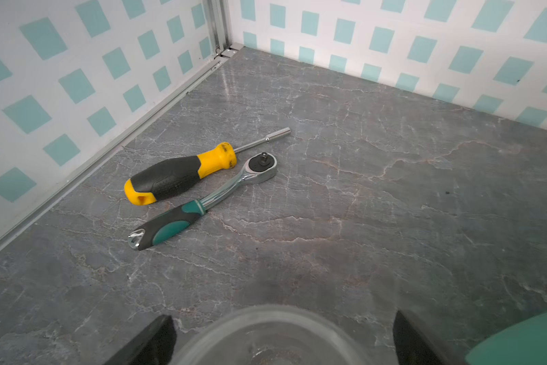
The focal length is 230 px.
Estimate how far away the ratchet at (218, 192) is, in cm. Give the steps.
Real size ≈ 15.3 cm
Endpoints: (130, 246), (275, 159)
Size in the image = √((275 - 130)² + (246 - 159)²) = 169 px
Depth = focal length × real size / size in the image = 230 × 15.3 / 169 = 20.8 cm
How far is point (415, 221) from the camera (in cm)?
22.6
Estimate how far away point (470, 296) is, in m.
0.189
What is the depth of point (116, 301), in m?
0.181
